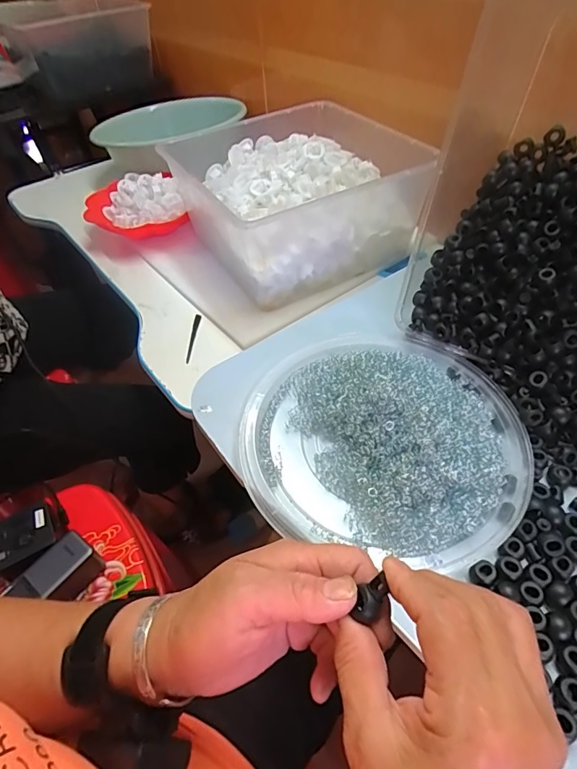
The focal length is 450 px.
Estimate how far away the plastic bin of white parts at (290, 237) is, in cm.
68.3
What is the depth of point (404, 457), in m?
0.36
